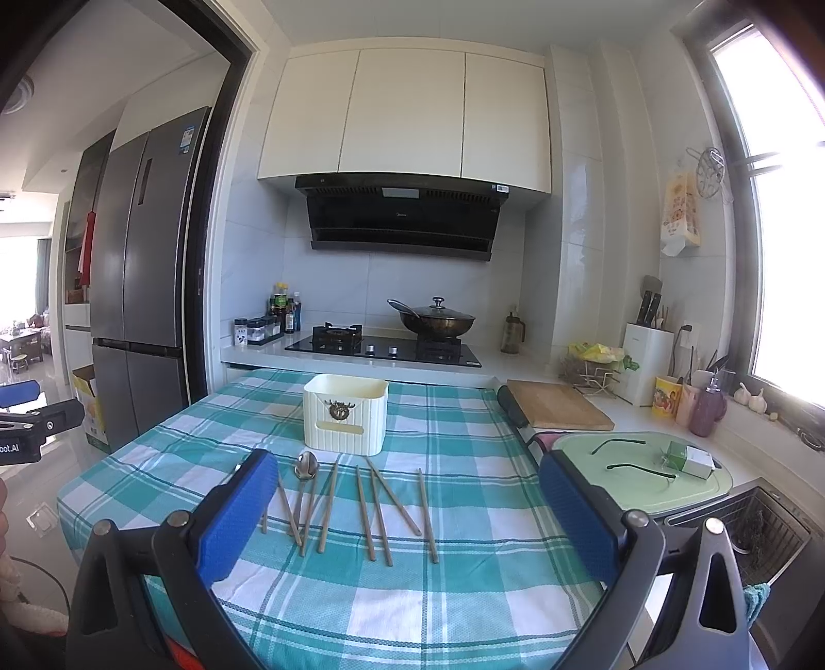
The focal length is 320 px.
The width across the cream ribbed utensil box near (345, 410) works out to sixteen centimetres.
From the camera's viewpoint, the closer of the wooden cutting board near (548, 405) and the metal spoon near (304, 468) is the metal spoon.
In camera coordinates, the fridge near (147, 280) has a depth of ninety-nine centimetres.
